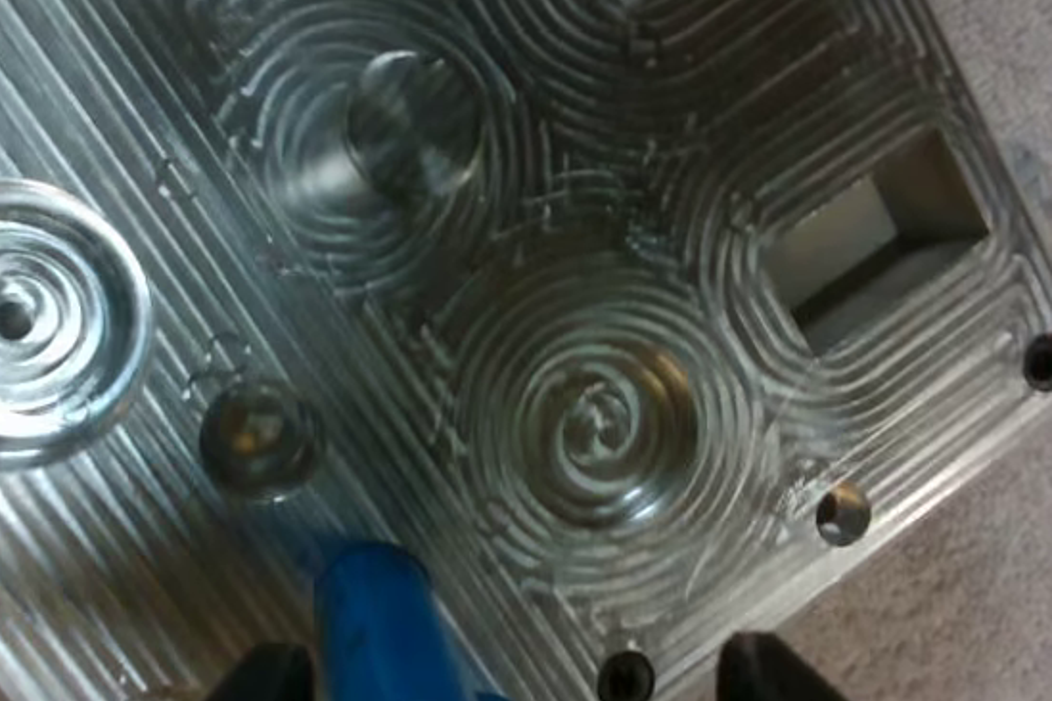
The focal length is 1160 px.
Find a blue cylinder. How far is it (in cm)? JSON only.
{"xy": [403, 698], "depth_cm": 13.2}
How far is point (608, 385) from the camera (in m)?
0.19
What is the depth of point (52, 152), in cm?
16.1
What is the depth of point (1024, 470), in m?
0.28
